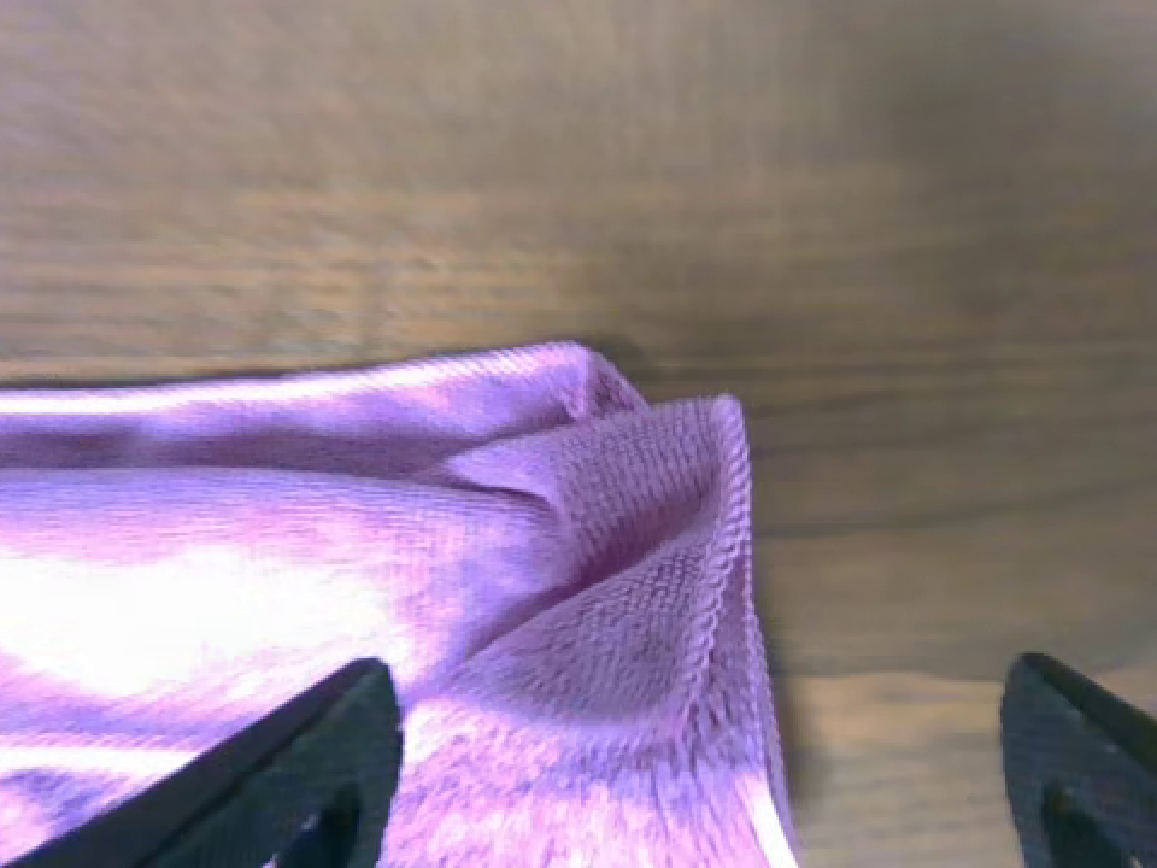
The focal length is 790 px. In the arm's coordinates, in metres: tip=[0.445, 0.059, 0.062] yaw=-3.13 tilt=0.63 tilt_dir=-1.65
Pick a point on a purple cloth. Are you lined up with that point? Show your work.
Purple cloth: pixel (451, 517)
Going straight down, the gripper lands at: (675, 686)
Gap right in the picture ≈ -0.043 m
Gap up in the picture ≈ 0.029 m
Picture right, in the arm's axes = (cos(yaw), sin(yaw)) = (cos(-3.13), sin(-3.13)) = (-1.000, -0.012)
Picture up, in the arm's axes = (-sin(yaw), cos(yaw)) = (0.012, -1.000)
Move = gap right × picture right + gap up × picture up = -0.043 × (-1.000, -0.012) + 0.029 × (0.012, -1.000) = (0.043, -0.028) m
Target = tip + move = (0.445, 0.059) + (0.043, -0.028) = (0.488, 0.031) m
Distance to move = √(0.043² + (-0.028)²) = 0.051 m
Lined up (within 0.02 m)? 0.051 ≥ 0.02, so no
